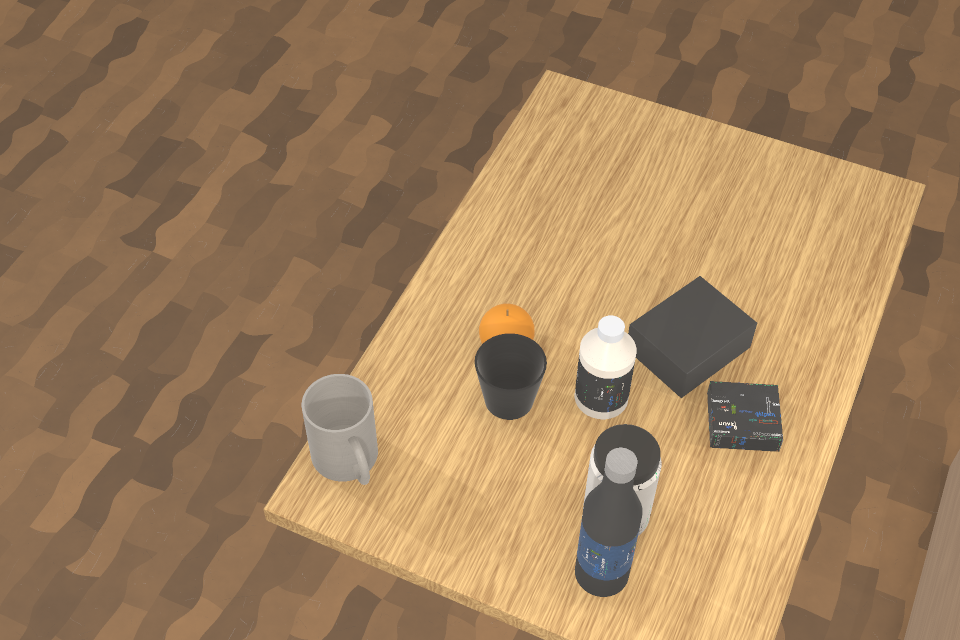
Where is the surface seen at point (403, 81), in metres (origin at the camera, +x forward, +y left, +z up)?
(2.805, 0.171, 0.533)

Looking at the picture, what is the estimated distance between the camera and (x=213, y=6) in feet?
9.726

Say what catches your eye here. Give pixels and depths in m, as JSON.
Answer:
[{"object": "bottle", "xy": [605, 369], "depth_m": 1.429}]

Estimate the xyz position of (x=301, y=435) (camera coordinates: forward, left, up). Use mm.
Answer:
(2223, 316, -205)

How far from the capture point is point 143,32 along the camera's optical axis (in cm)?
290.4

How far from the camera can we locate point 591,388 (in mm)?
1465

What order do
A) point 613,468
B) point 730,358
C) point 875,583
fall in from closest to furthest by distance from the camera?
point 613,468
point 730,358
point 875,583

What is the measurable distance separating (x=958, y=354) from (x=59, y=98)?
1949mm

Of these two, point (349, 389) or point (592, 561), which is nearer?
point (592, 561)

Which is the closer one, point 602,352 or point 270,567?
point 602,352

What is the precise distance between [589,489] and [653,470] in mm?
87

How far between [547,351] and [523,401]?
0.121m

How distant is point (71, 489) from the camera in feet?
7.061

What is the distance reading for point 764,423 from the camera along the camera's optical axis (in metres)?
1.473

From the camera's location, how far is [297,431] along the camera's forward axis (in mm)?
2228

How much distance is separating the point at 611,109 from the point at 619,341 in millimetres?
539

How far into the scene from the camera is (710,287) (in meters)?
1.568

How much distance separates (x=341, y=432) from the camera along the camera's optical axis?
4.498 ft
